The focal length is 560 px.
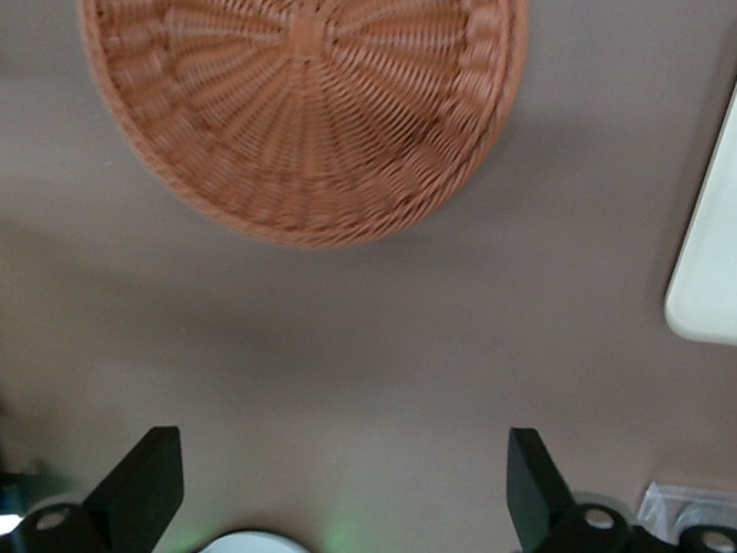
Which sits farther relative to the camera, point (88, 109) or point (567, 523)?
point (88, 109)

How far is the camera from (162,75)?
1.345 ft

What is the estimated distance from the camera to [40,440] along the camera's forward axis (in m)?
0.627

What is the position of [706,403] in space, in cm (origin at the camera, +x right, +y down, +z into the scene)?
(31.3, 11.7, 50.3)

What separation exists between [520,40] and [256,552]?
0.570 metres

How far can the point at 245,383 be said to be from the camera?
0.557 meters

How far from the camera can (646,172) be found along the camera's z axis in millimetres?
418

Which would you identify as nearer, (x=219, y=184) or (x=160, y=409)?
(x=219, y=184)

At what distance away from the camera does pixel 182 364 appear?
557 mm

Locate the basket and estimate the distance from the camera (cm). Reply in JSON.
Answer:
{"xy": [301, 65], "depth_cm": 40.5}

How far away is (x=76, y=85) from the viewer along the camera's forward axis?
0.444m

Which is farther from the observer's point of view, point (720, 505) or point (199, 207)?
point (720, 505)

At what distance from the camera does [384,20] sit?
0.383m

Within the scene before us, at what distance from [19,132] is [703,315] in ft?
1.964

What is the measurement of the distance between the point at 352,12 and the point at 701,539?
37.6cm

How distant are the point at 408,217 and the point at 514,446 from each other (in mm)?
279

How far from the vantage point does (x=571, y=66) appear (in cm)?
39.1

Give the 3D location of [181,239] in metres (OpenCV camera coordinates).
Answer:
(-0.165, -0.033, 0.495)
